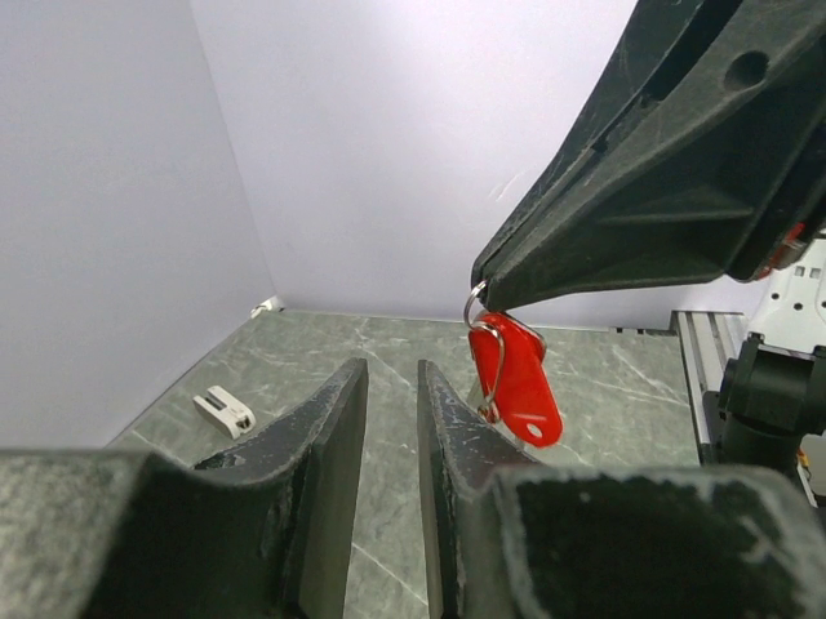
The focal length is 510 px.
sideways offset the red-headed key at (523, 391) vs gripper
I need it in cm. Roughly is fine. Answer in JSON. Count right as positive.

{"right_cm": 3}

